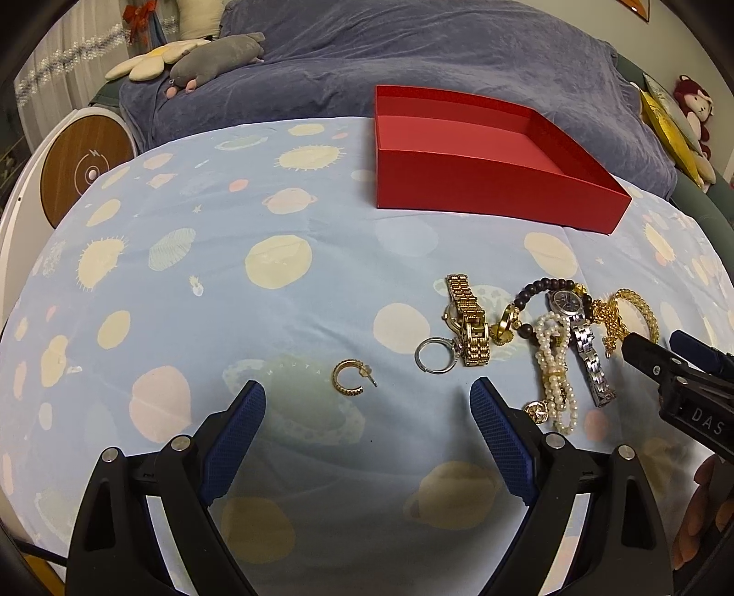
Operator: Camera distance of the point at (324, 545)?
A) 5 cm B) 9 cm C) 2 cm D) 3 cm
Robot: B
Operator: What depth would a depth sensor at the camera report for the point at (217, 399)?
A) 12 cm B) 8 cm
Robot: A
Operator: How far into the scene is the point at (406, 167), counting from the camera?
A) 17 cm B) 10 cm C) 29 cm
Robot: A
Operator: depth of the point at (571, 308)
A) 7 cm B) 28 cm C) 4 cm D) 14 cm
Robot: D
